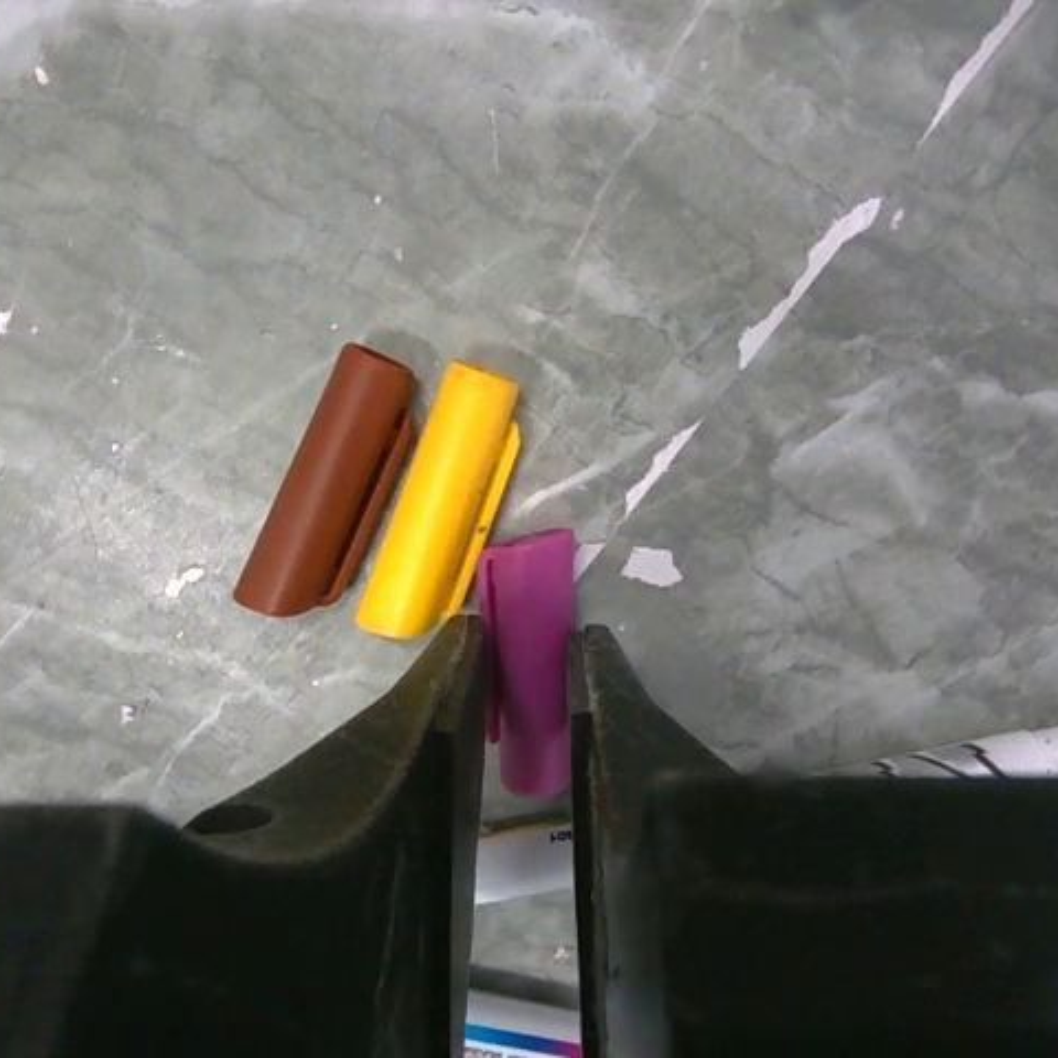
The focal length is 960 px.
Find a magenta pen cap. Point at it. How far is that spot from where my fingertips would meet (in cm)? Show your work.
Where the fingertips would meet: pixel (533, 645), depth ≈ 14.9 cm
Magenta pen cap: pixel (527, 629), depth ≈ 14.7 cm
Ahead = object depth − fingertip depth = 14.7 − 14.9 = -0.2 cm
Right of the fingertips ≈ -0.1 cm
Down from the fingertips ≈ -0.3 cm
Total distance = √(ahead² + right² + down²) = √((-0.2)² + (-0.1)² + (-0.3)²) = 0.4 cm
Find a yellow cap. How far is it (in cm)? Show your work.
Location: (439, 499)
Opposite edges: (398, 639), (495, 374)
Size in the image = √((495 − 398)² + (639 − 374)²) = 282 px
Actual size ≈ 4.2 cm
Distance from the camera = focal length × actual size / size in the image = 960 × 4.2 / 282 = 14.3 cm
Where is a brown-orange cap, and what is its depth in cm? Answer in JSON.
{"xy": [329, 479], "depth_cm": 13.8}
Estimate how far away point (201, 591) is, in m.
0.152
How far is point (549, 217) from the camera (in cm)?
14.0
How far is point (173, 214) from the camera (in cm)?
14.0
